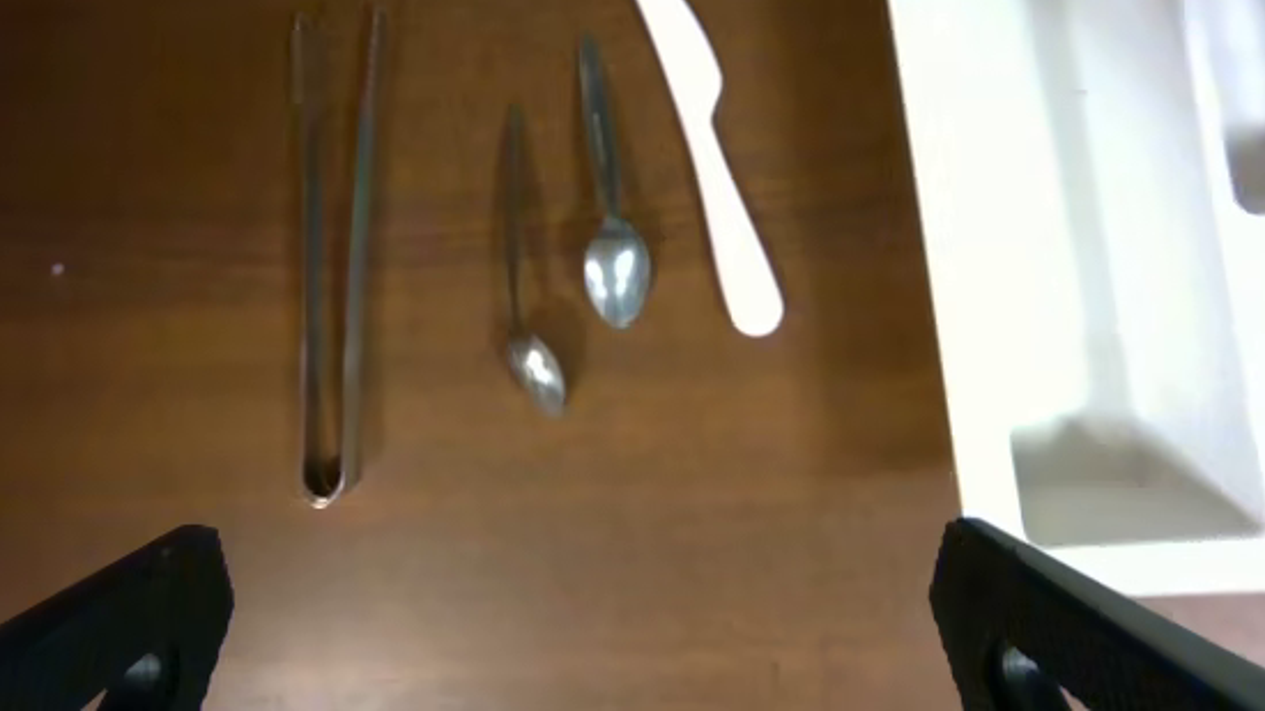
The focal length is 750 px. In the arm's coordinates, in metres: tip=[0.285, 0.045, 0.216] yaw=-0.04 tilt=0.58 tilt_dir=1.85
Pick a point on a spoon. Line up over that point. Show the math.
Spoon: pixel (617, 254)
Where the gripper would land: (689, 428)
Error right in the picture: about -0.029 m
Error up in the picture: about 0.072 m
Picture right, in the arm's axes = (cos(yaw), sin(yaw)) = (cos(-0.04), sin(-0.04)) = (0.999, -0.040)
Picture up, in the arm's axes = (-sin(yaw), cos(yaw)) = (0.040, 0.999)
Move = error right * picture right + error up * picture up = -0.029 * (0.999, -0.040) + 0.072 * (0.040, 0.999) = (-0.026, 0.073) m
Goal = tip + move = (0.285, 0.045) + (-0.026, 0.073) = (0.259, 0.118) m
Distance to move = sqrt((-0.026)^2 + 0.073^2) = 0.077 m
Lined up to begin with (within 0.02 m)? 0.077 >= 0.02, so no
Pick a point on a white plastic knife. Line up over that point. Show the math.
White plastic knife: pixel (679, 35)
Where the gripper would land: (689, 428)
Error right in the picture: about -0.004 m
Error up in the picture: about 0.169 m
Picture right, in the arm's axes = (cos(yaw), sin(yaw)) = (cos(-0.04), sin(-0.04)) = (0.999, -0.040)
Picture up, in the arm's axes = (-sin(yaw), cos(yaw)) = (0.040, 0.999)
Move = error right * picture right + error up * picture up = -0.004 * (0.999, -0.040) + 0.169 * (0.040, 0.999) = (0.003, 0.169) m
Goal = tip + move = (0.285, 0.045) + (0.003, 0.169) = (0.288, 0.214) m
Distance to move = sqrt(0.003^2 + 0.169^2) = 0.169 m
Lined up to begin with (within 0.02 m)? 0.169 >= 0.02, so no
